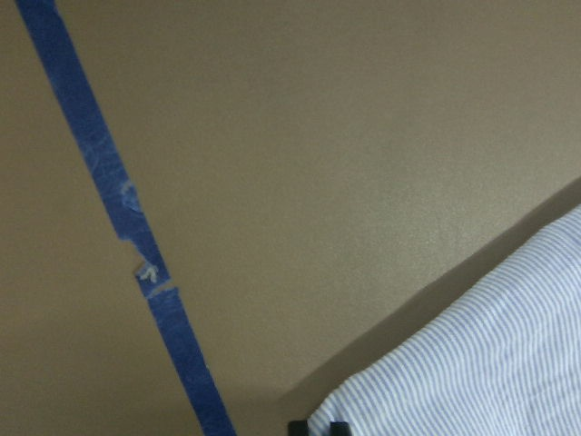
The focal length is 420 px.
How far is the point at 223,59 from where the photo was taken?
0.141 metres

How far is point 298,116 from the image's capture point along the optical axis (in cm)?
15.3

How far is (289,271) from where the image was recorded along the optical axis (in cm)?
15.7

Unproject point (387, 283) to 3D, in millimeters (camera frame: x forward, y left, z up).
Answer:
(173, -39, -26)

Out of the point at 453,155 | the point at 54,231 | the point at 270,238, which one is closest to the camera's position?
the point at 54,231

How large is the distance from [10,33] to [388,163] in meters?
0.132

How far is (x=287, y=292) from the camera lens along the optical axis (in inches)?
6.22

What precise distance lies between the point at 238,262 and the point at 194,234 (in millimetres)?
18

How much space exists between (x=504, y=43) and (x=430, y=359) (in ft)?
0.450

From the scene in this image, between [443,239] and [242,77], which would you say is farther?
[443,239]

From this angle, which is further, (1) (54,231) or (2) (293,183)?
(2) (293,183)

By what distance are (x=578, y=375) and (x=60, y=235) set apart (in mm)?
224

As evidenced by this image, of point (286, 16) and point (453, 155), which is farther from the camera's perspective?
point (453, 155)

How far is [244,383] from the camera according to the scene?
156 millimetres

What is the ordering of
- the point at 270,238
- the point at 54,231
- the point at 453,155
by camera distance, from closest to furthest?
1. the point at 54,231
2. the point at 270,238
3. the point at 453,155

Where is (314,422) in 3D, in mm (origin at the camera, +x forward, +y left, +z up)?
(156, -9, -75)

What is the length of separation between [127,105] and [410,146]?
0.107 metres

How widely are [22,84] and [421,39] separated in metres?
0.141

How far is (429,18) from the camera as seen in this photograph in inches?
6.59

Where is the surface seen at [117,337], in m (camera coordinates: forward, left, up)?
(0.139, 0.057, -0.038)

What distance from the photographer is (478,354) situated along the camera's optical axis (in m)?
0.171

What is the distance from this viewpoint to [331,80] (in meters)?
0.156

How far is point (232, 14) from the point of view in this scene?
0.463 ft
